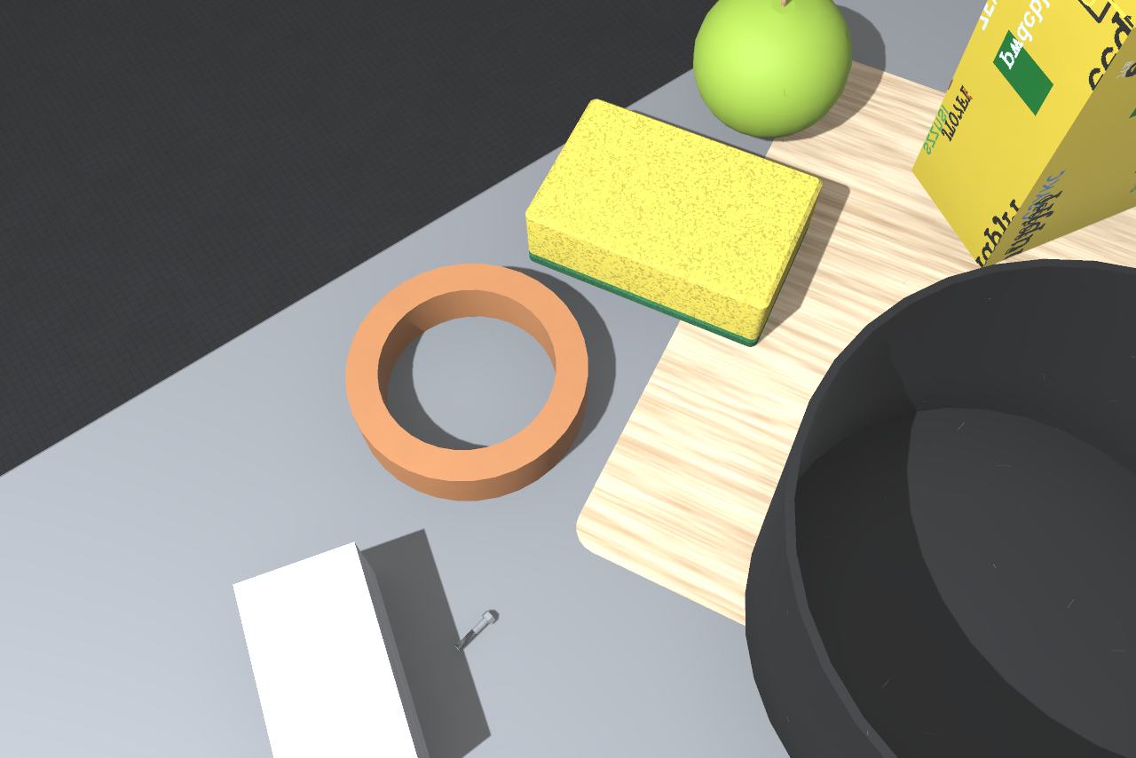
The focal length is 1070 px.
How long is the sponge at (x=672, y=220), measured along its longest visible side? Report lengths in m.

Roughly 0.115 m

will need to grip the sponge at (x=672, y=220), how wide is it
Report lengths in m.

Roughly 0.081 m

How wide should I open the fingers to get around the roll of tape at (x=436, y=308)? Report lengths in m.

Roughly 0.102 m

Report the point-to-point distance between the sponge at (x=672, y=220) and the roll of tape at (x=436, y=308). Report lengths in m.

Roughly 0.112 m

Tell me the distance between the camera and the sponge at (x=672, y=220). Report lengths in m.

Roughly 0.467 m

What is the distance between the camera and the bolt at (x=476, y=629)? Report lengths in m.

Roughly 0.426 m

